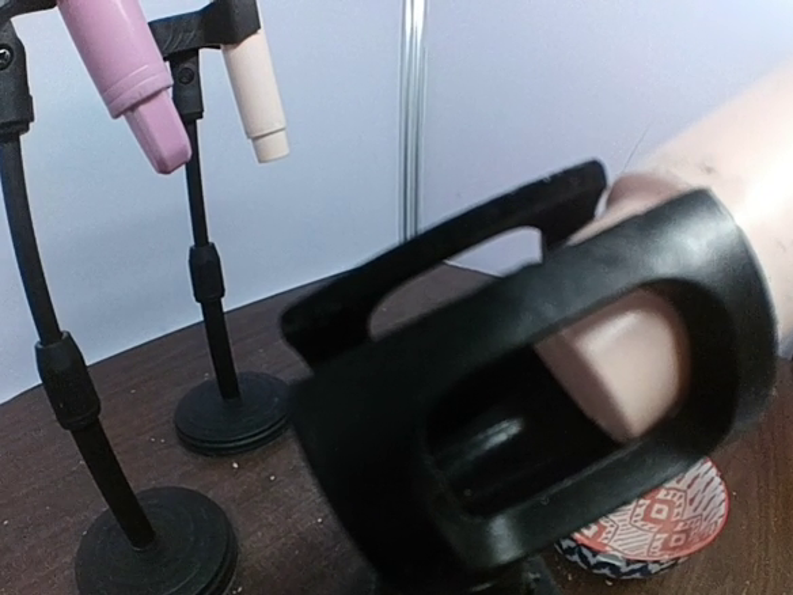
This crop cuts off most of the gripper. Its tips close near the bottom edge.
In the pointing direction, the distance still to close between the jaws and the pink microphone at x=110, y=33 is 97 mm.
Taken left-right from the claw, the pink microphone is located 138 mm to the left.
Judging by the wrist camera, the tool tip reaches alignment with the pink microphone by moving up.
